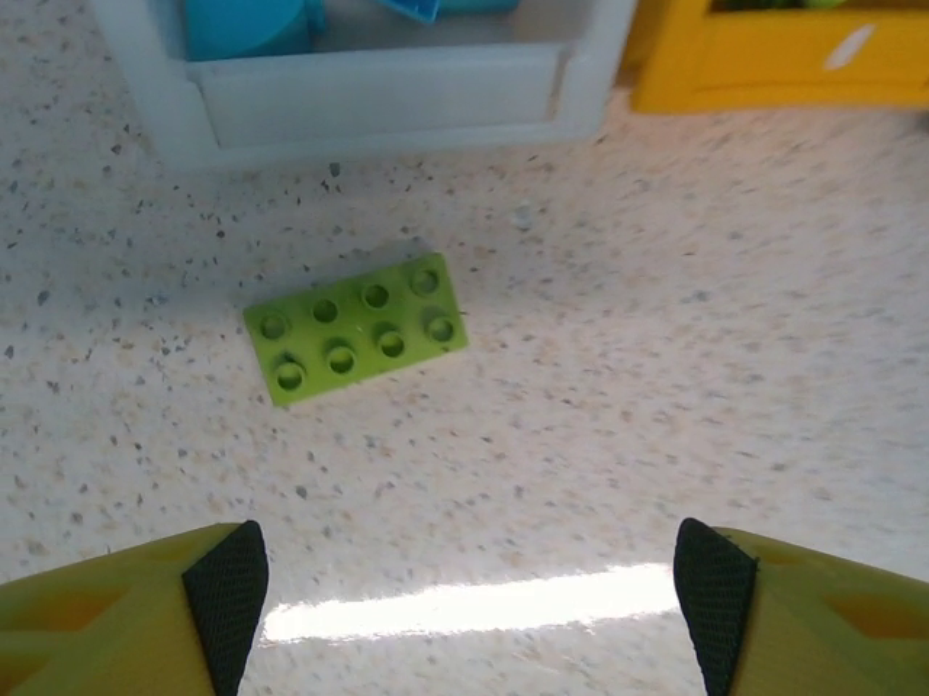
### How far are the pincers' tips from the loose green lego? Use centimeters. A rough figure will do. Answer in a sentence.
From the end effector fingertips to the loose green lego it is 10 centimeters.

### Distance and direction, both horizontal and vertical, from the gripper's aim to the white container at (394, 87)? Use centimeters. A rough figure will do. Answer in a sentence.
The gripper is lined up with the white container once it moves 2 centimeters left and 7 centimeters up.

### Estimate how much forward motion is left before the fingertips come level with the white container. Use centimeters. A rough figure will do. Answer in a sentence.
The along-axis distance from the fingertips to the white container works out to 9 centimeters.

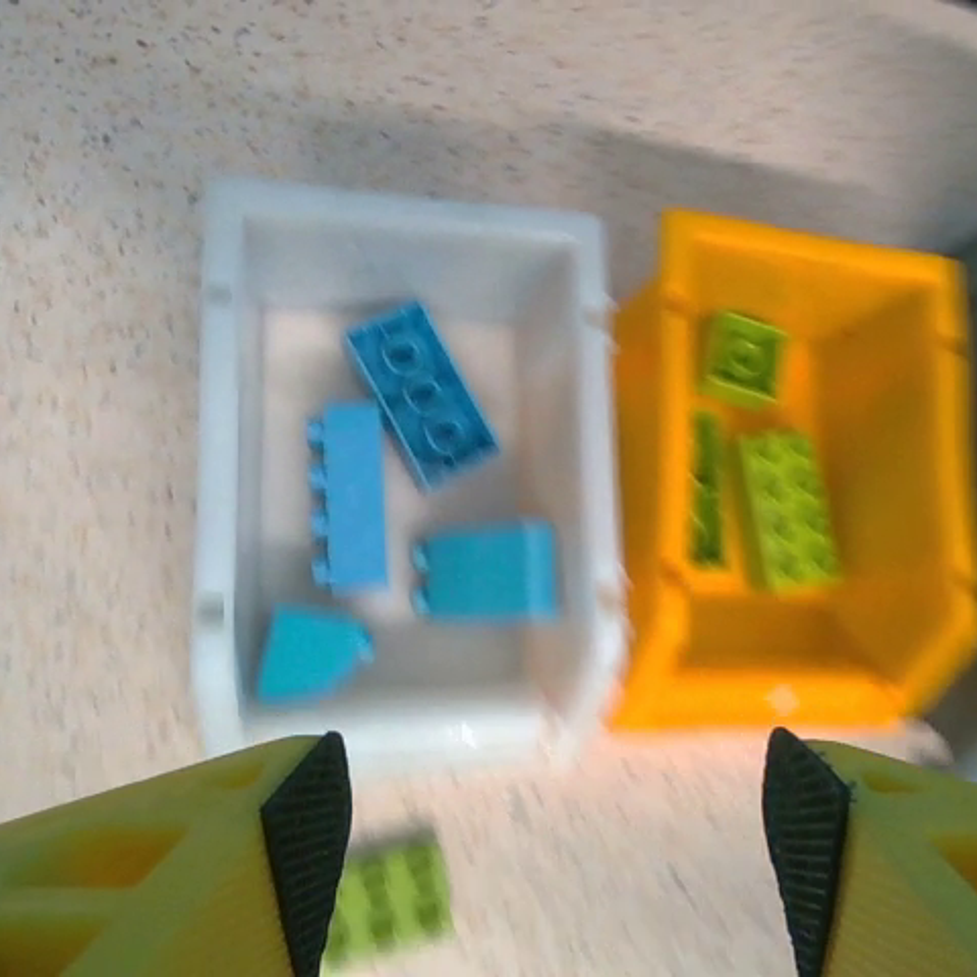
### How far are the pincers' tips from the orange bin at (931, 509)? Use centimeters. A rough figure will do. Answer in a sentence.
From the end effector fingertips to the orange bin at (931, 509) it is 24 centimeters.

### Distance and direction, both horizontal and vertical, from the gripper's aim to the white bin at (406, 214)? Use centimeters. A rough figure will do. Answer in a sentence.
The gripper is lined up with the white bin at (406, 214) once it moves 5 centimeters left and 4 centimeters up.

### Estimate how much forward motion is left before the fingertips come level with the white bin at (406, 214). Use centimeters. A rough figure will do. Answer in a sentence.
The along-axis distance from the fingertips to the white bin at (406, 214) works out to 18 centimeters.

